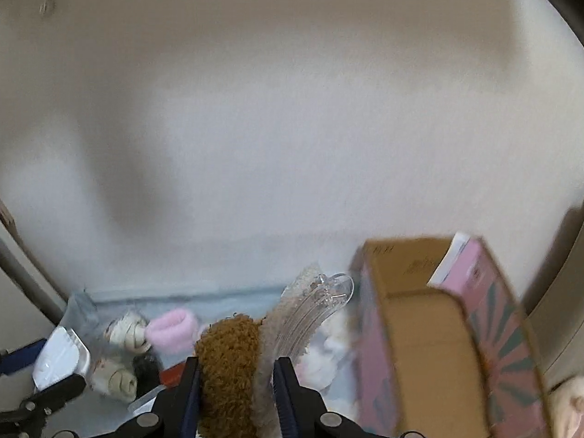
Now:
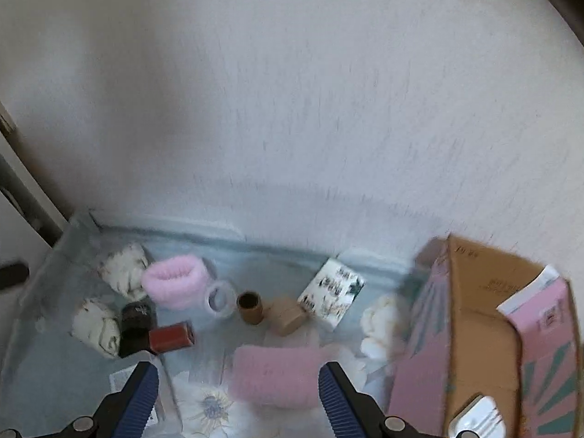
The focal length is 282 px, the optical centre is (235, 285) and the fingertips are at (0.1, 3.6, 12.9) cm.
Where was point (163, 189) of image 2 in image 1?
[147, 261]
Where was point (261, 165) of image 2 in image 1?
[220, 229]
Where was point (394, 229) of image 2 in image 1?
[327, 251]
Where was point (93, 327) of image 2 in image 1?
[111, 378]
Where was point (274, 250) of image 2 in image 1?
[243, 292]
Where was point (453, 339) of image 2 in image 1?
[386, 321]
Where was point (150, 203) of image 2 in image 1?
[137, 275]
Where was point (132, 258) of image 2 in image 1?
[133, 321]
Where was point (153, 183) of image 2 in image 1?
[138, 257]
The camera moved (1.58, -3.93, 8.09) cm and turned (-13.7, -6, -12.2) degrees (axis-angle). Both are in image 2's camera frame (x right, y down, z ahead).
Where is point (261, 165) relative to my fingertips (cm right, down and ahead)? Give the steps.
In image 1: (220, 229)
Lens distortion: too large to triangulate
Estimated depth ≈ 22.4 cm
Right of the camera ≈ 2.2 cm
Down from the camera ≈ -10.2 cm
From the fingertips = (right, down, depth) − fingertips = (2.2, -10.2, 22.4) − (0.1, 3.6, 12.9) = (2.1, -13.8, 9.5) cm
Between the fingers? no
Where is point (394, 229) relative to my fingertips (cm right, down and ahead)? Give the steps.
In image 1: (327, 251)
Lens distortion: too large to triangulate
Estimated depth ≈ 22.3 cm
Right of the camera ≈ 14.4 cm
Down from the camera ≈ -5.1 cm
From the fingertips = (right, down, depth) − fingertips = (14.4, -5.1, 22.3) − (0.1, 3.6, 12.9) = (14.3, -8.7, 9.4) cm
Between the fingers? no
